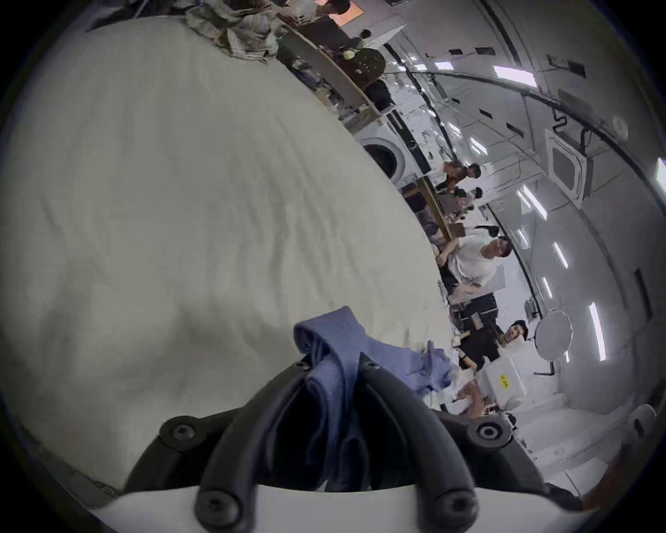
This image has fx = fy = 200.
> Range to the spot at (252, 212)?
~21.9cm
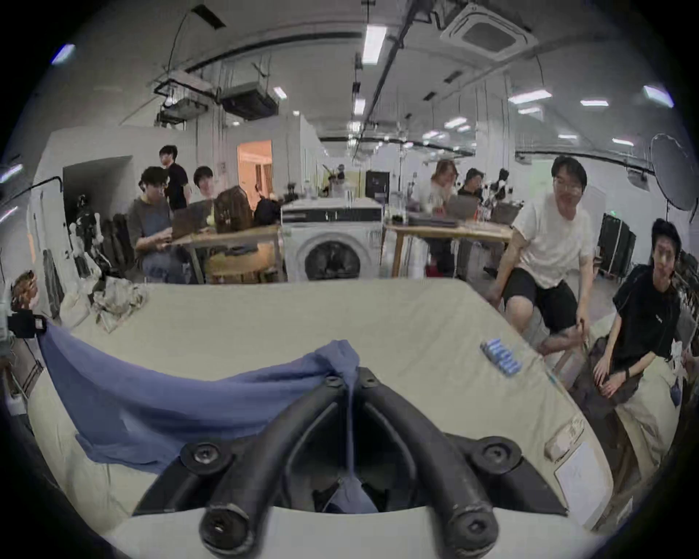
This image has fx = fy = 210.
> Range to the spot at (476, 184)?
~178.3cm
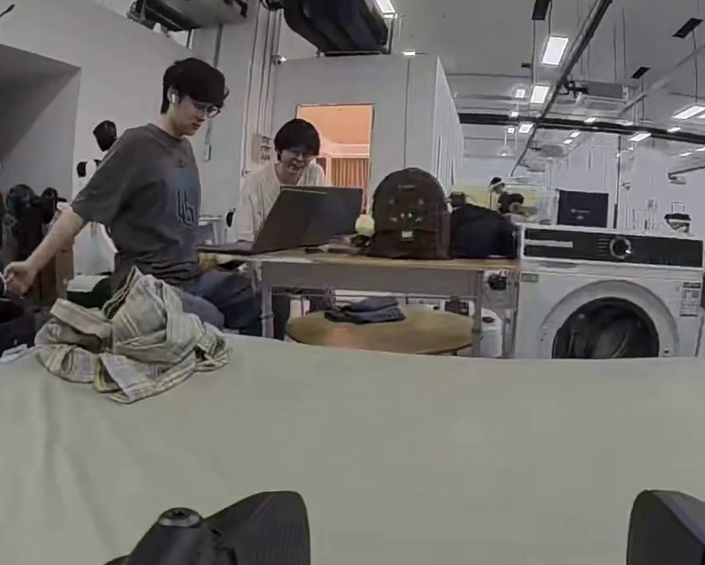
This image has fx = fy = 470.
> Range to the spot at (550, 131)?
~713.3cm
